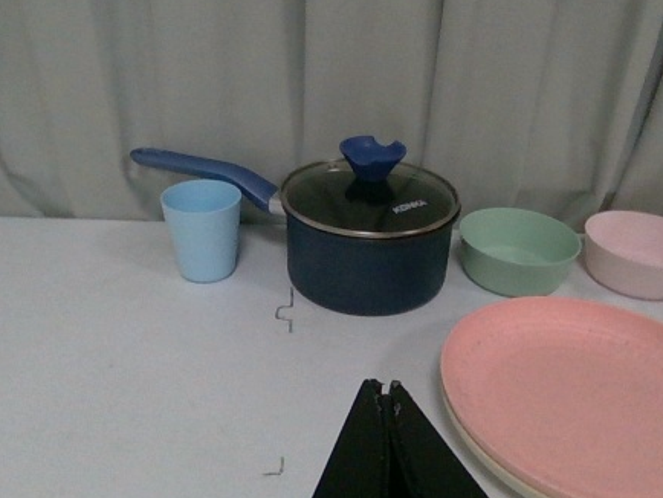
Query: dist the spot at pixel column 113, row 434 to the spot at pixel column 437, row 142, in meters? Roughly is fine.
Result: roughly 0.41m
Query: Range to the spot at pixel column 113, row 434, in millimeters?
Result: roughly 428mm
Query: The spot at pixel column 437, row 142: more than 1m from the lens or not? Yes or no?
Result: no
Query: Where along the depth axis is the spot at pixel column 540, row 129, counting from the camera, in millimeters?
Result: roughly 634mm
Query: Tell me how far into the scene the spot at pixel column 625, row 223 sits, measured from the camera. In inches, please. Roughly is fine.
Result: roughly 26in
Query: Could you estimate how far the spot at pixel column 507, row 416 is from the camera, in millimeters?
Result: roughly 442mm
